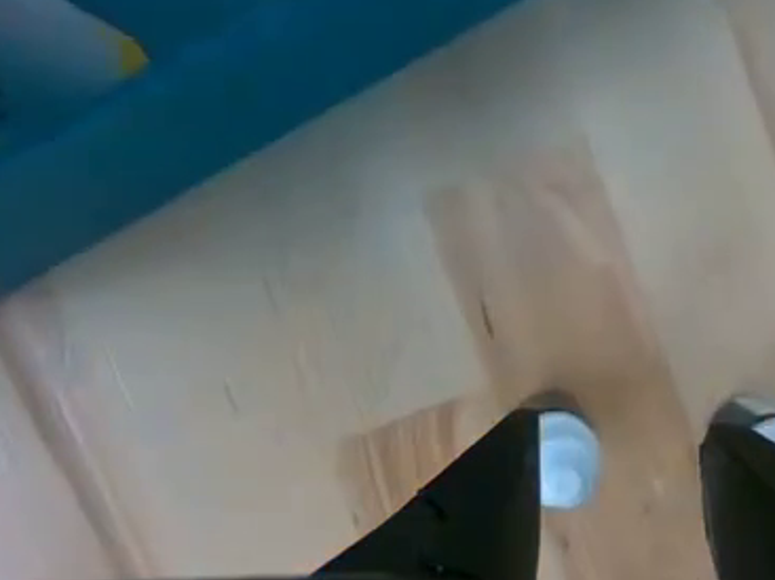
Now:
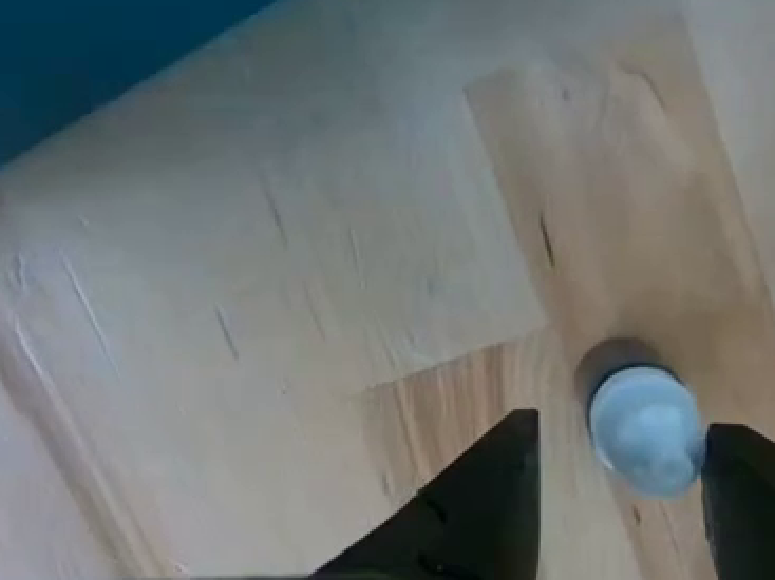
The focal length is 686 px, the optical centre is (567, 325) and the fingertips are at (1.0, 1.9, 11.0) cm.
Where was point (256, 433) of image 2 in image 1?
[249, 477]
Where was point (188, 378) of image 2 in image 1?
[197, 433]
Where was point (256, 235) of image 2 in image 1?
[256, 316]
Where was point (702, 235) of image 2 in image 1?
[611, 312]
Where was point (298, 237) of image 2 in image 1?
[289, 318]
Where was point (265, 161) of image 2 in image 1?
[265, 258]
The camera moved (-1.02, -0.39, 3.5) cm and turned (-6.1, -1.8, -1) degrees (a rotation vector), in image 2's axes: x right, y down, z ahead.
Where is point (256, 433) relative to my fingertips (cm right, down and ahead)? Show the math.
In image 1: (249, 477)
Lens distortion: small
With the camera's turn undone = (249, 477) rotated by (6.1, 1.8, 1) degrees = (278, 395)
Shift in y = 395 - 433 = -38 px
Pixels from centre = 395 - 325 = 70 px
Depth = (focal length * move down - pixels from centre * move ahead) / shift = (686 * (-0.39) - 70 * 3.5) / (-38) = (-267.54 - 245) / (-38) = -512.54 / (-38) = 13.5 cm
Right of the camera = (x - centre x) * depth / focal length = (256 - 567) * 13.5 / 686 = -6.1 cm
Down from the camera = (y - centre y) * depth / focal length = (433 - 325) * 13.5 / 686 = 2.1 cm
Offset = (right, down, depth) - fingertips = (-6.1, 2.1, 13.5) - (1.0, 1.9, 11.0) = (-7.1, 0.2, 2.5) cm
If I closed now, would that point be between the fingertips? no
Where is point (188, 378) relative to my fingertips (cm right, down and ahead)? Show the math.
In image 1: (197, 433)
Lens distortion: small
With the camera's turn undone = (197, 433) rotated by (6.1, 1.8, 1) degrees = (227, 352)
Shift in x = 227 - 188 = 39 px
Pixels from centre = 227 - 567 = -340 px
Depth = (focal length * move right - pixels from centre * move ahead) / shift = (686 * (-1.02) - (-340) * 3.5) / 39 = (-699.72 - (-1190)) / 39 = 490.28 / 39 = 12.6 cm
Right of the camera = (x - centre x) * depth / focal length = (188 - 567) * 12.6 / 686 = -7.0 cm
Down from the camera = (y - centre y) * depth / focal length = (378 - 325) * 12.6 / 686 = 1.0 cm
Offset = (right, down, depth) - fingertips = (-7.0, 1.0, 12.6) - (1.0, 1.9, 11.0) = (-8.0, -0.9, 1.6) cm
If I closed now, would that point be between the fingertips? no
